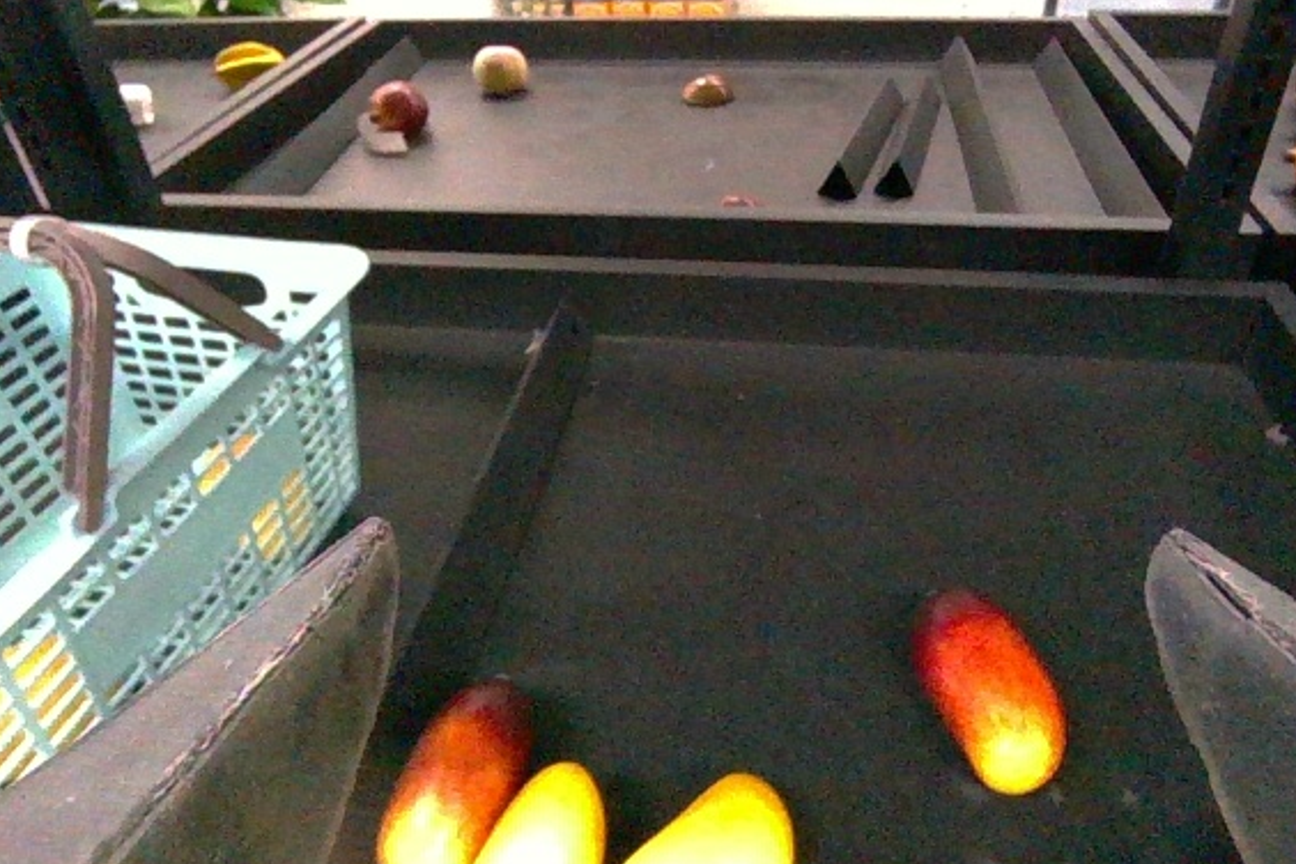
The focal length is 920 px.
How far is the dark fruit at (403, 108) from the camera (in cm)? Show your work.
True size ≈ 7.9 cm
Edges: (371, 97), (427, 117)
Apparent size = √((427 - 371)² + (117 - 97)²) = 59 px
Depth = focal length · true size / apparent size = 920 · 7.9 / 59 = 123.2 cm
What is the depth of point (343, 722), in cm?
8.6
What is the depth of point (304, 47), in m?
1.572
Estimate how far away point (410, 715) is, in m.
0.505
